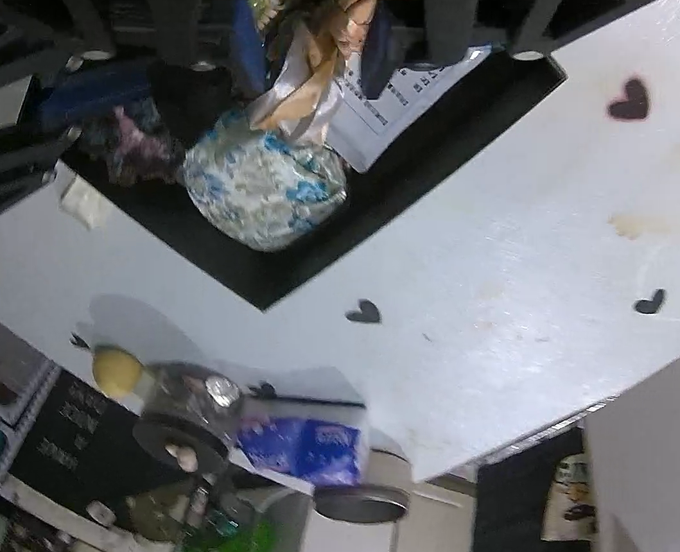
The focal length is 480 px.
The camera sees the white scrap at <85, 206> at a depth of 12.5in.
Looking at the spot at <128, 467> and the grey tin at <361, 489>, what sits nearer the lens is the grey tin at <361, 489>.
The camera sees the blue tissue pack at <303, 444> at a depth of 16.9in.
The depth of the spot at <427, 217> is 11.4in.
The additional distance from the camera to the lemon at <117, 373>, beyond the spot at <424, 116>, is 9.0in.
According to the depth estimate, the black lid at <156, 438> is 16.4in from the camera.
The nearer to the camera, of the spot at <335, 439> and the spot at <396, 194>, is the spot at <396, 194>.
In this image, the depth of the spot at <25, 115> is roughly 6.8in.
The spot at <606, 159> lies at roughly 9.6in from the camera.
